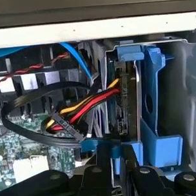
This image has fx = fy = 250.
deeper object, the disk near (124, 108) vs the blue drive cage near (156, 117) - The blue drive cage.
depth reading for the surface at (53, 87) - 227 millimeters.
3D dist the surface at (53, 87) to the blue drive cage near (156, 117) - 94 millimeters.
